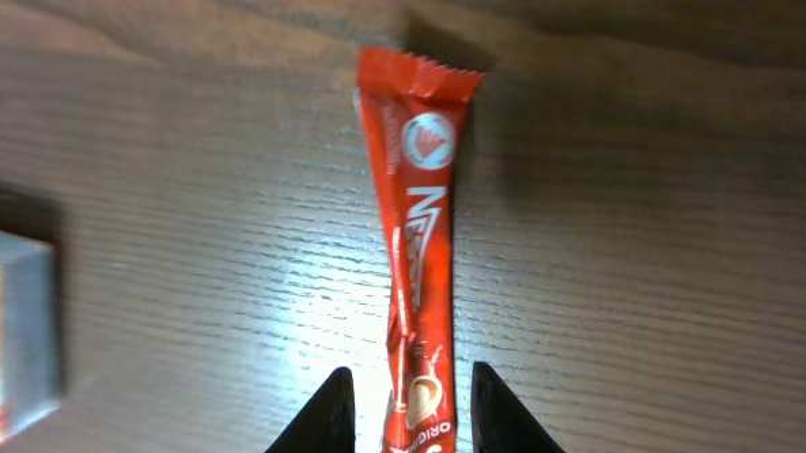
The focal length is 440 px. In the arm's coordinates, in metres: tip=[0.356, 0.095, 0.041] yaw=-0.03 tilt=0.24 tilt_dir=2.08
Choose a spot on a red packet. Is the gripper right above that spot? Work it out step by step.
Red packet: at (413, 94)
Where the gripper would land: (426, 312)
Offset right in the picture ~ -0.003 m
Offset up in the picture ~ 0.067 m
Picture right, in the arm's axes = (cos(yaw), sin(yaw)) = (cos(-0.03), sin(-0.03)) = (1.000, -0.030)
Picture up, in the arm's axes = (-sin(yaw), cos(yaw)) = (0.030, 1.000)
Move = offset right * picture right + offset up * picture up = -0.003 * (1.000, -0.030) + 0.067 * (0.030, 1.000) = (-0.001, 0.067) m
New position = tip + move = (0.356, 0.095) + (-0.001, 0.067) = (0.355, 0.162) m
Length of the move = sqrt((-0.001)**2 + 0.067**2) = 0.067 m
Lined up (within 0.02 m)? 0.067 >= 0.02, so no
